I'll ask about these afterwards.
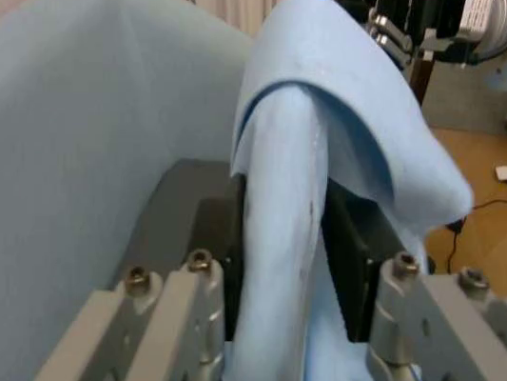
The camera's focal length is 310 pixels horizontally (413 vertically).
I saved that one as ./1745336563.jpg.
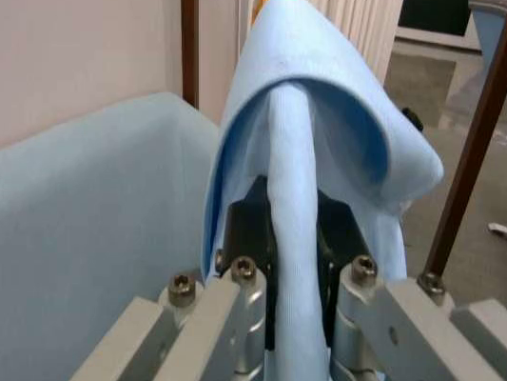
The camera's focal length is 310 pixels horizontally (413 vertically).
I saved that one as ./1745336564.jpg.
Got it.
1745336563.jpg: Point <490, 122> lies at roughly 1.419 meters from the camera.
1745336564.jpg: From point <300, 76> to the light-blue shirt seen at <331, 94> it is 0.020 meters.
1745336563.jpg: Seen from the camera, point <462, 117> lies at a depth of 1.449 meters.
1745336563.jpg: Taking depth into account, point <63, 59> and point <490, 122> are 1.674 meters apart.
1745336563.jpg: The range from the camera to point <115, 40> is 0.621 meters.
